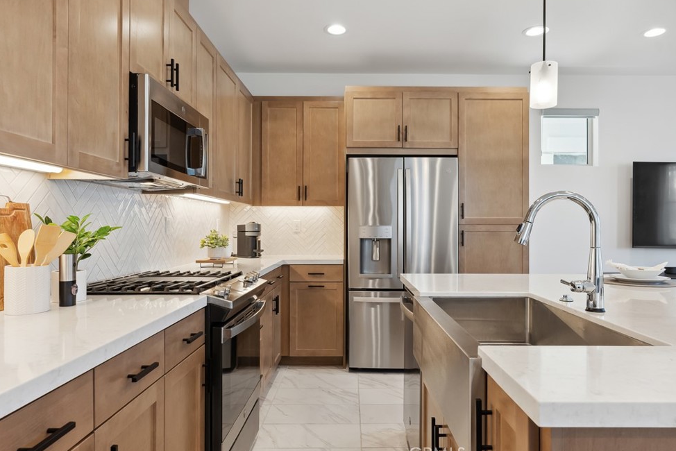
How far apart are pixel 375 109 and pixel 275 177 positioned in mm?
1102

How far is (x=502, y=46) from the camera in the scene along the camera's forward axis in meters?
3.39

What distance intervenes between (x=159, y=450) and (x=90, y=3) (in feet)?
5.03

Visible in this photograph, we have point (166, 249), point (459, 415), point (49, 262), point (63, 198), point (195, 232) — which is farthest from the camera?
point (195, 232)

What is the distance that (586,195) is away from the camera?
4.09 metres

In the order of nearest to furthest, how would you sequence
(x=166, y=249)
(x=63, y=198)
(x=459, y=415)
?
1. (x=459, y=415)
2. (x=63, y=198)
3. (x=166, y=249)

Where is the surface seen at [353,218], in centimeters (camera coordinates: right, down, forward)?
(13, -6, 342)

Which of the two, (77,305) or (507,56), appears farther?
(507,56)

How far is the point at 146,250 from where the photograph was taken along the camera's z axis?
2.48 meters

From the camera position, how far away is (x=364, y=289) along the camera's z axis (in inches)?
135

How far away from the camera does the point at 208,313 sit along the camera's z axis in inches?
66.6

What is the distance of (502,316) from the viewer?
1714mm

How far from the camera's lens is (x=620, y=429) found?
0.62 metres

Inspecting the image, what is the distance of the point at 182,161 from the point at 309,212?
6.86ft

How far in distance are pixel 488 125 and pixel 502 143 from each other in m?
0.20

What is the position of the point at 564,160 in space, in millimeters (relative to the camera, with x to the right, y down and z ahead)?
(2294, -657, 4150)

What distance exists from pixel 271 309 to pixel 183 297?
1495 mm

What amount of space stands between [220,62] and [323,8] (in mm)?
807

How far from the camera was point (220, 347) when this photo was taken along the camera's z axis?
170 cm

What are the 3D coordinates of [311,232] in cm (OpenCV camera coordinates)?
(-27, 7, 413)

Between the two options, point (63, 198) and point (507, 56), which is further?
point (507, 56)

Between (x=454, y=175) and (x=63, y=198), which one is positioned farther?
(x=454, y=175)

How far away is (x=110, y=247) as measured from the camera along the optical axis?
2105 mm
